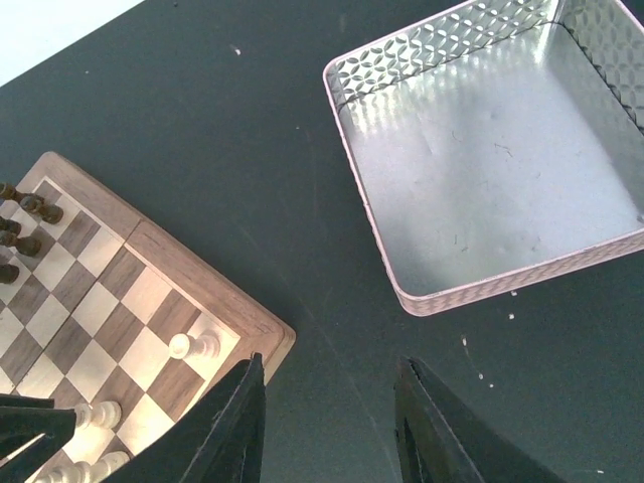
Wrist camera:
jaw tip to the silver tray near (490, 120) distance:
9.3 in
range to the pawn near (32, 205) from gripper tips:
12.6 in
L/R of the board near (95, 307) w.r.t. gripper:
left
fingertip plane to the board:
6.1 in
